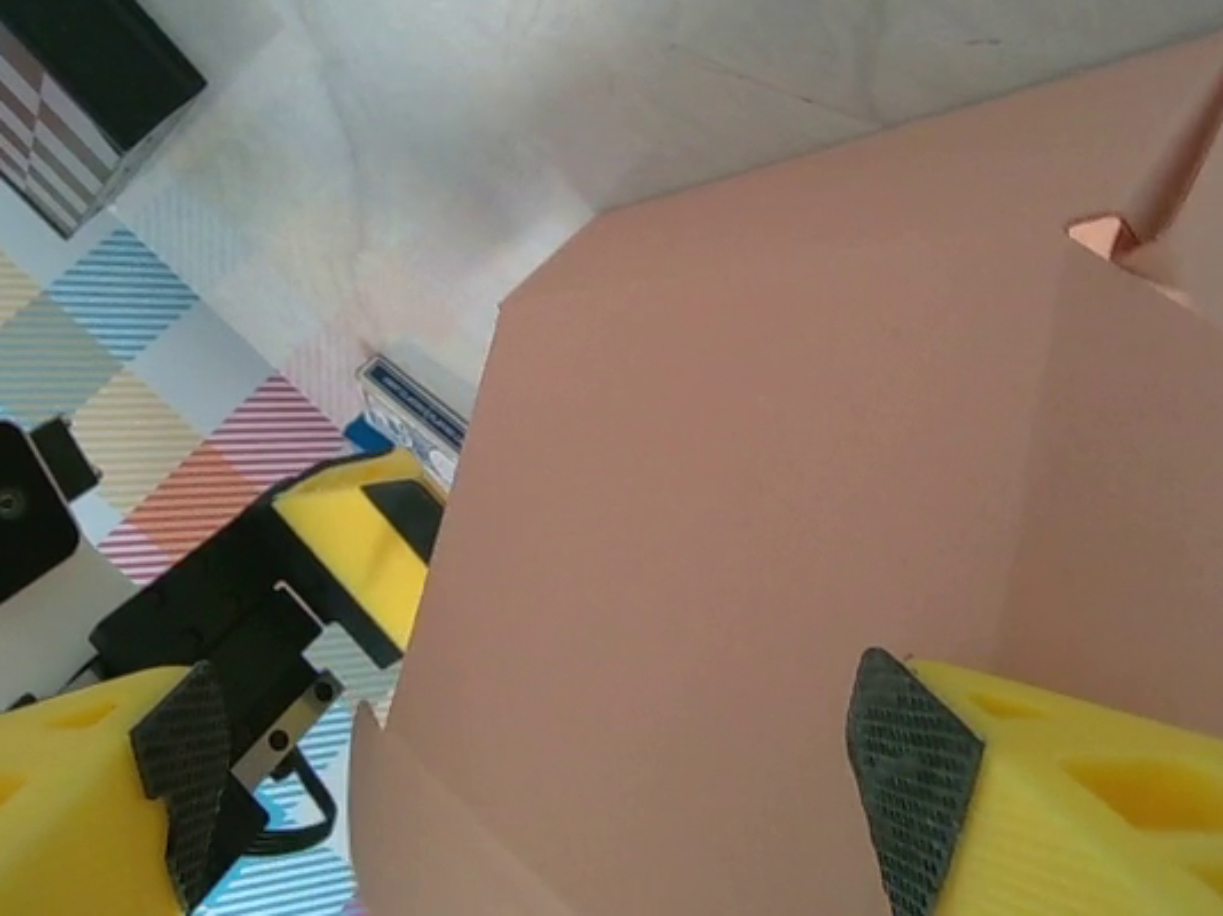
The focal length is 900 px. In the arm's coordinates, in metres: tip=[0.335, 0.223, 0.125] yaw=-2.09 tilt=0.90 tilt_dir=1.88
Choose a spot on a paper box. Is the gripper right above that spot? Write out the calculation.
Paper box: pixel (832, 433)
Spot straight below the gripper: (937, 195)
Offset right in the image ≈ 0.008 m (measured parallel to the ground, though from here the point appears left of the landing spot)
Offset up in the image ≈ -0.014 m
Image right, in the arm's axes = (cos(yaw), sin(yaw)) = (cos(-2.09), sin(-2.09)) = (-0.496, -0.868)
Image up, in the arm's axes = (-sin(yaw), cos(yaw)) = (0.868, -0.496)
Move = offset right × image right + offset up × image up = 0.008 × (-0.496, -0.868) + (-0.014) × (0.868, -0.496) = (-0.016, 0.000) m
Goal = tip + move = (0.335, 0.223) + (-0.016, 0.000) = (0.319, 0.223) m
Length of the move = √((-0.016)² + 0.000²) = 0.016 m
Lined up (within 0.02 m)? 0.016 < 0.02, so yes
